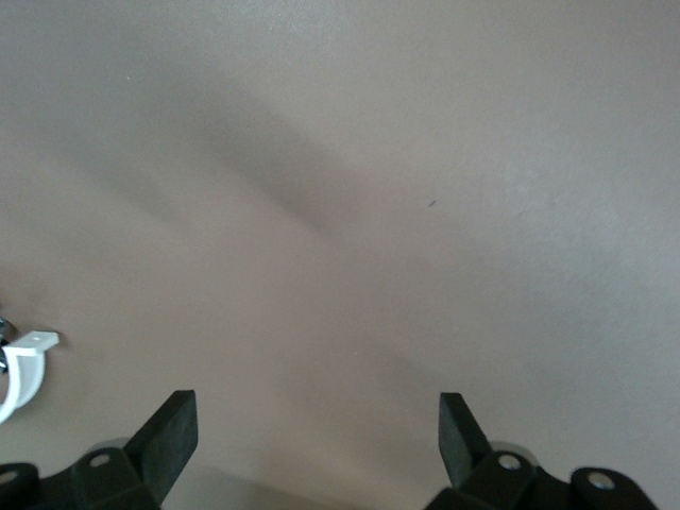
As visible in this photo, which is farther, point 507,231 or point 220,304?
point 220,304

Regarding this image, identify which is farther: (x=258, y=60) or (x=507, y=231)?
(x=507, y=231)

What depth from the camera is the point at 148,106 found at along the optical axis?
0.257 meters

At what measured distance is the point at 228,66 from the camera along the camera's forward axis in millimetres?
244

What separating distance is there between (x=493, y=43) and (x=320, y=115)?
0.344ft

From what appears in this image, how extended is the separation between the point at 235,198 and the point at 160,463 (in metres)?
0.181

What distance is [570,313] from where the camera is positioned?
0.278 m

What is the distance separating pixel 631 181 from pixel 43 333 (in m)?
0.430

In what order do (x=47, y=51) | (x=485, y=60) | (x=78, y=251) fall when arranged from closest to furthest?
(x=485, y=60) → (x=47, y=51) → (x=78, y=251)

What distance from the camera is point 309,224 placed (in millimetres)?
273

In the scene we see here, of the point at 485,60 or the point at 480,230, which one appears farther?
the point at 480,230

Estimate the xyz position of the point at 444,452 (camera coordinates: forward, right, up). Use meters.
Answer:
(0.142, 0.035, -0.067)

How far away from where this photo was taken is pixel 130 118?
0.260 metres

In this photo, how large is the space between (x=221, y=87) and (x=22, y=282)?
218 mm

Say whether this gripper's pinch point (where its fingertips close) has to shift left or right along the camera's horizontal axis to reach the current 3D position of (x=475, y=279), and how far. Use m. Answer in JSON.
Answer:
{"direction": "right", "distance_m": 0.099}

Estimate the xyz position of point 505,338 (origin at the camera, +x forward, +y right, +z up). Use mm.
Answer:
(289, 114, -56)

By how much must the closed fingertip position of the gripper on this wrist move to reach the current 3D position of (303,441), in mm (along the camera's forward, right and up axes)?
(175, -23, -88)

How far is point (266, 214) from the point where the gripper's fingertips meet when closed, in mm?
149

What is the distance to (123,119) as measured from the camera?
0.261m

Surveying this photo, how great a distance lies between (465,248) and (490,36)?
12.3 centimetres

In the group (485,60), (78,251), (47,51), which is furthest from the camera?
(78,251)

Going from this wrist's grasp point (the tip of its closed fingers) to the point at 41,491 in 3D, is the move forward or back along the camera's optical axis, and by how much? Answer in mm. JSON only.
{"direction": "back", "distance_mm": 62}

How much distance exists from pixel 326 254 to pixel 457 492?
0.201 m

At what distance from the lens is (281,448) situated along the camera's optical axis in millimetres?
345

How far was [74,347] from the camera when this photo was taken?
328mm

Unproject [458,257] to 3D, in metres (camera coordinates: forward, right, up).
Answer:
(0.271, 0.076, 0.001)

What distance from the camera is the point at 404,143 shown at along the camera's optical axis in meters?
0.250
